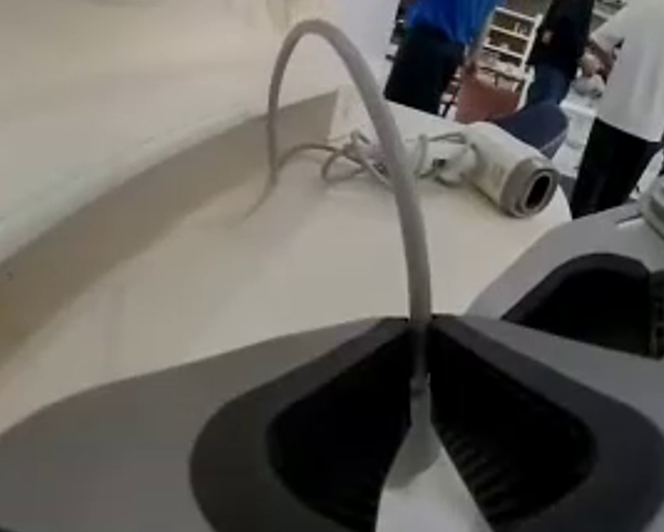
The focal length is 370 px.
Which is nearer to us in this shot, the spot at pixel (220, 346) or the spot at pixel (608, 43)? Tell me briefly.
Looks like the spot at pixel (220, 346).
I'd like the distance from the camera to the spot at pixel (354, 215). Tell me briefly.
Somewhere near 12.7 inches.
How much more remote from the camera is the spot at pixel (558, 205) than the spot at pixel (205, 190)? Tell me briefly.
It's 3.6 inches deeper.
Of the spot at pixel (309, 311) and the spot at pixel (314, 118), which one is farther from the camera? Tell me briefly.
The spot at pixel (314, 118) is further.
Using depth, how far is the spot at pixel (354, 215) from the spot at pixel (558, 205)? Tell me briefly.
I get 10.1 inches.
Measure how far the spot at pixel (220, 346) and the spot at pixel (205, 190) are from each other. Tell me briefly.
5.6 inches
If you stretched a string from the spot at pixel (608, 43) straight to the spot at pixel (314, 118), how long would it be? Tell me briefly.
I'd say 71.2 inches.
